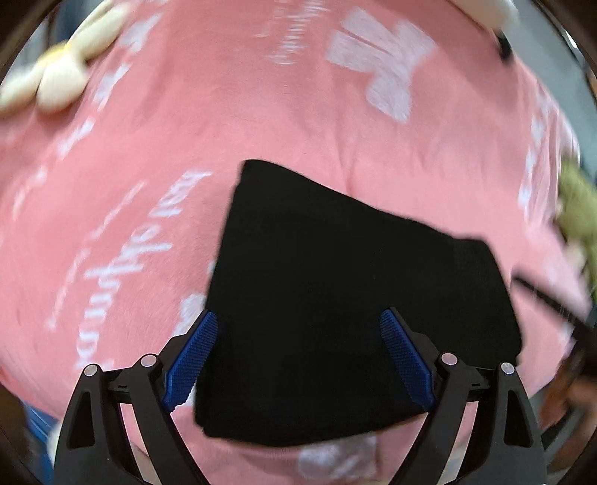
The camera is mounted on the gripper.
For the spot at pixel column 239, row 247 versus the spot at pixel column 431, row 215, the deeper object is the spot at pixel column 431, row 215.
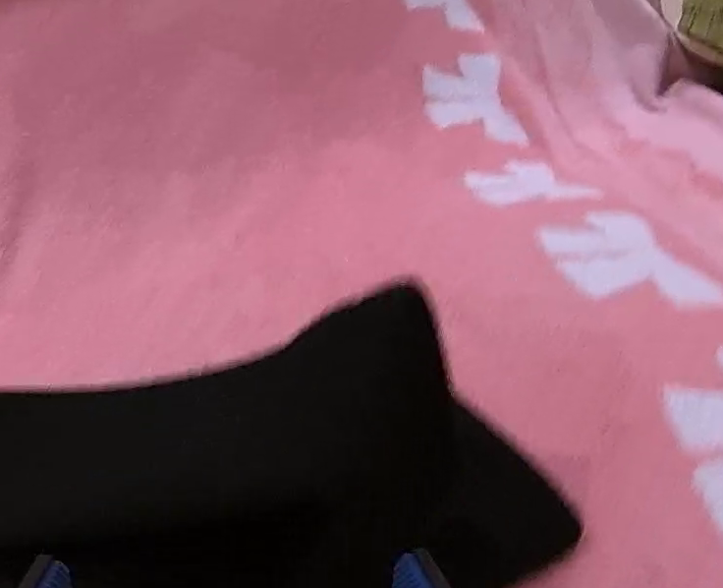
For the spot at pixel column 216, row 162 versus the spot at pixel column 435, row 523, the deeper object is the spot at pixel column 216, row 162.
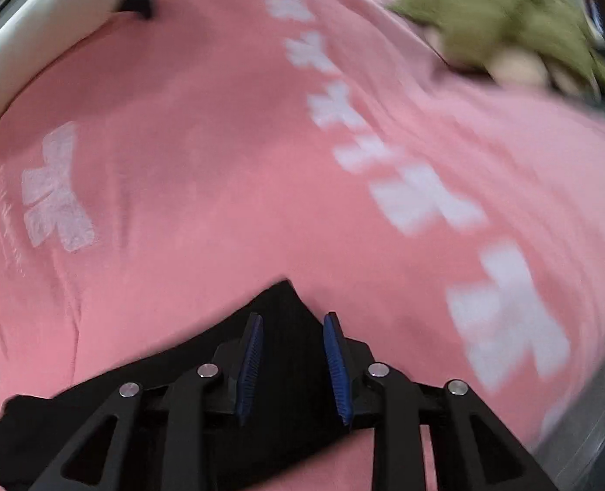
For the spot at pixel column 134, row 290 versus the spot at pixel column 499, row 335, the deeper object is the spot at pixel column 134, row 290.
